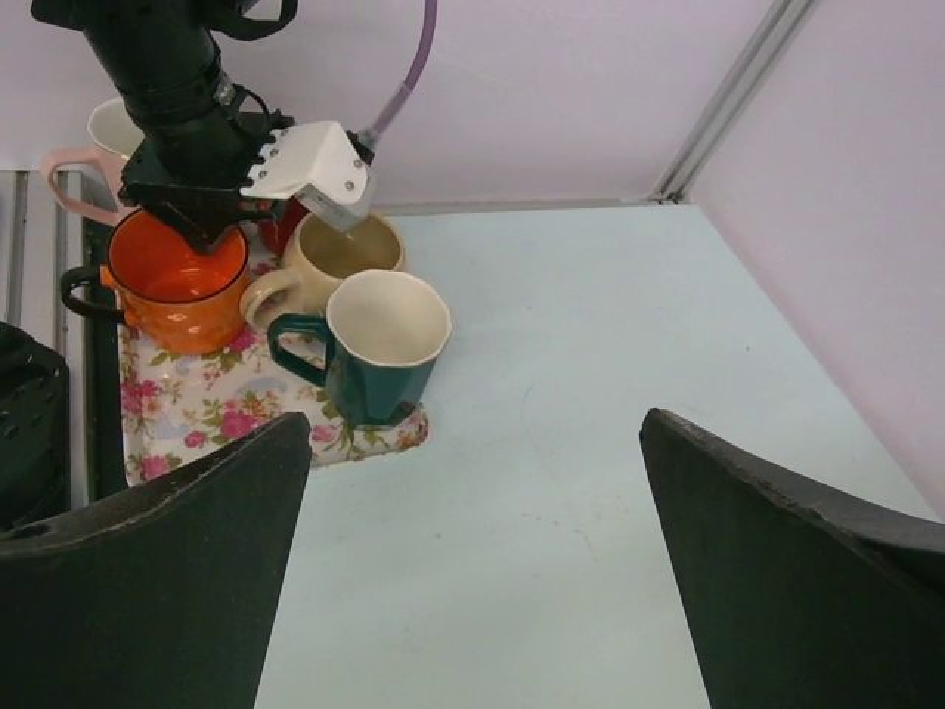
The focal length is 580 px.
Keeping the teal mug near <377, 347> where it is, which way must the orange mug near <177, 281> be moved to reach it, right or left?
A. left
B. right
-> B. right
Looking at the frame, which way is the orange mug near <177, 281> from the pink mug near <81, 154>, up or down?
A. up
B. down
-> B. down
right or left: where does the cream mug near <332, 254> have to go to get to the pink mug near <81, 154>?
A. right
B. left
-> B. left
